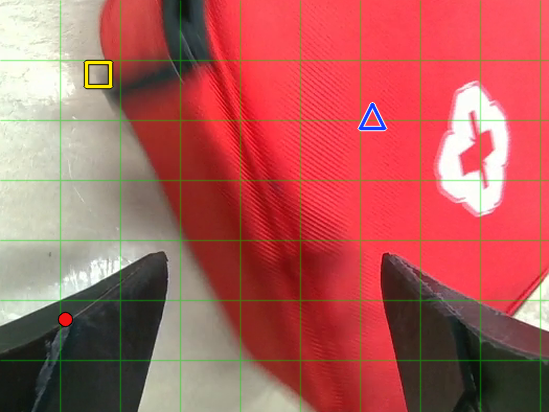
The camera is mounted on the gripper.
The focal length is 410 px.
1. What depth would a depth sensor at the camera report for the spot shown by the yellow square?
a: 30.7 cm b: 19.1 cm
b
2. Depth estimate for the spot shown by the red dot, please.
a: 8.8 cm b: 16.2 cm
a
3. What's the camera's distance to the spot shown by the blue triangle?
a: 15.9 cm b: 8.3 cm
a
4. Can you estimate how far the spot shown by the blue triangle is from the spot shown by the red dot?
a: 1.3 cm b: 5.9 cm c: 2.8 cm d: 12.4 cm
d
